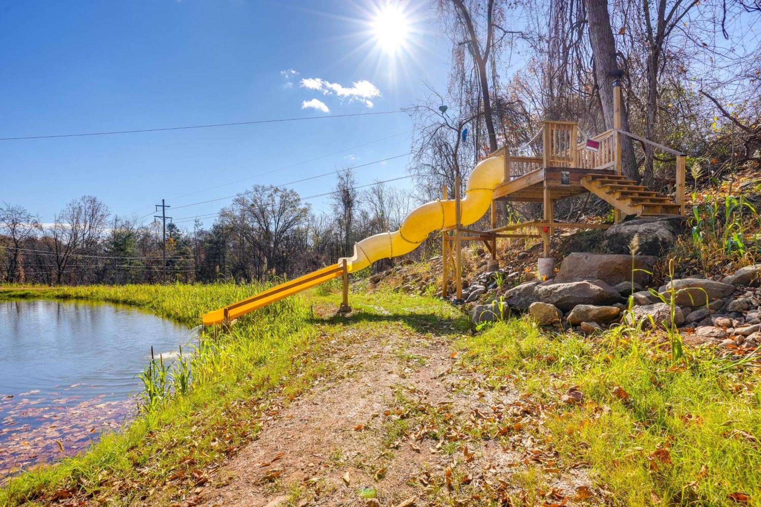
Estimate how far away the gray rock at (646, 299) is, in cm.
432.4
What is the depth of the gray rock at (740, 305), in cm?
371.3
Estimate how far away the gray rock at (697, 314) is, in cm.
382.2
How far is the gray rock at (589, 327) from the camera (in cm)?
429.7
